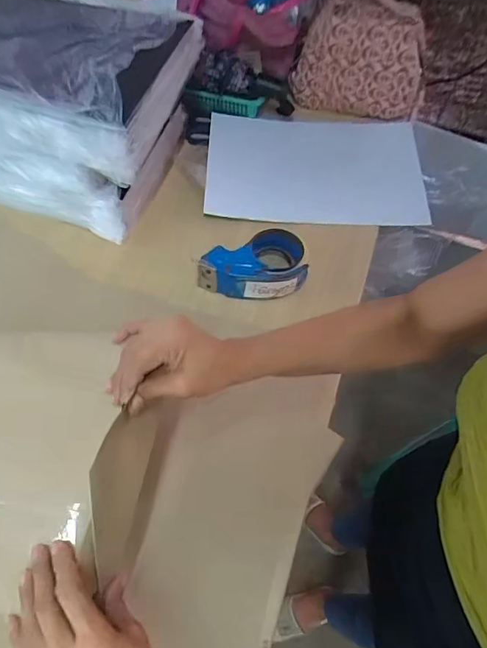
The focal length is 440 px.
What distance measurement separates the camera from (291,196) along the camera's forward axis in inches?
44.01

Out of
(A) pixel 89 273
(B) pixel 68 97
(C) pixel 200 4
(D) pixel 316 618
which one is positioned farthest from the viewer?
(D) pixel 316 618

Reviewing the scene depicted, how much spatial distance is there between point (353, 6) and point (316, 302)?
0.60m

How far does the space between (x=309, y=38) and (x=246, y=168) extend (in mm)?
262

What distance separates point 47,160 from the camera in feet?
2.15

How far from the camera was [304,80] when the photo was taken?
934 mm

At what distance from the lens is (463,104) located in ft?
3.58

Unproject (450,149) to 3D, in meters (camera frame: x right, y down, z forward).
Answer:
(0.449, -0.377, 1.029)

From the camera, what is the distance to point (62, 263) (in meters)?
0.68

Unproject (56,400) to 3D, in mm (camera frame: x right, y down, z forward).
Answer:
(-195, 80, 435)

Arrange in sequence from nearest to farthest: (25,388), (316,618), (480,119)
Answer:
(25,388), (480,119), (316,618)

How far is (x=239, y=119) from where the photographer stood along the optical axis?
95.0 cm

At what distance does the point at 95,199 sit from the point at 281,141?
47.4cm

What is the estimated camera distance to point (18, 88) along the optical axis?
2.000ft

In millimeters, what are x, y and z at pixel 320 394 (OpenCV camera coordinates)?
(103, 97, 594)

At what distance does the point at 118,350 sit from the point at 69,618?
0.758 feet

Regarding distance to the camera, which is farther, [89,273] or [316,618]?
[316,618]

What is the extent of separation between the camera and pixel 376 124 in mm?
974

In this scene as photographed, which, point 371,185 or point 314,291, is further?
point 371,185

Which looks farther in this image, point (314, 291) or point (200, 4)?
point (200, 4)

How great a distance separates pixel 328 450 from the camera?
1.923 ft

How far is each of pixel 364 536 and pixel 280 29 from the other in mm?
1358

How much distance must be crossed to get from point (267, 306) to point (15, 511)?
0.46 metres
